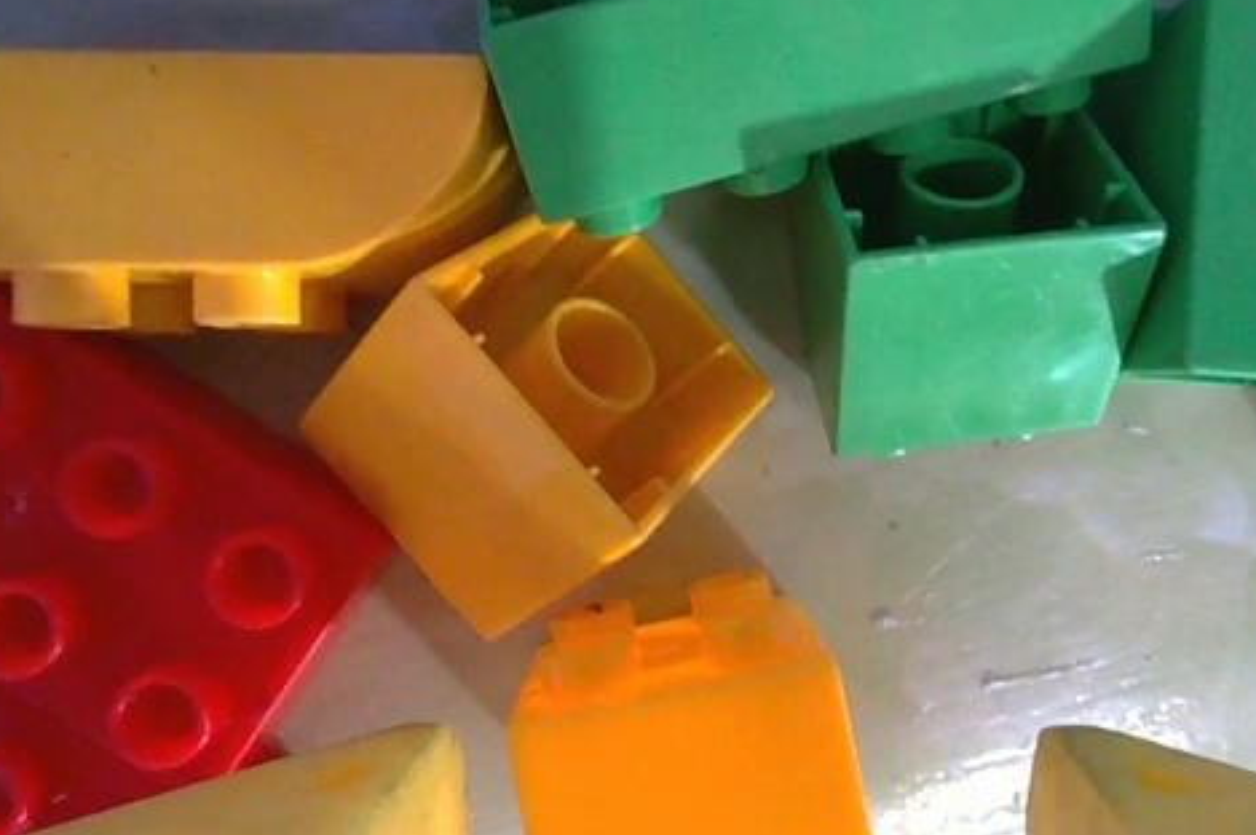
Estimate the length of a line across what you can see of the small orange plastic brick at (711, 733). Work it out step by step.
Actual size: about 3.1 cm
Endpoints: (515, 777), (847, 704)
Size in the image = sqrt((847 - 515)^2 + (777 - 704)^2) = 340 px
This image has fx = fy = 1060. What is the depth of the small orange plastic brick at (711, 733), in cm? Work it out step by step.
Distance from the camera = focal length * actual size / size in the image = 1060 * 3.1 / 340 = 9.7 cm
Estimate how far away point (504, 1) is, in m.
0.110
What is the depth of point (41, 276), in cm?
9.3
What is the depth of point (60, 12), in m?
0.121
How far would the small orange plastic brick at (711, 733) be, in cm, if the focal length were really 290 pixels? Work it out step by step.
Distance from the camera = focal length * actual size / size in the image = 290 * 3.1 / 340 = 2.6 cm
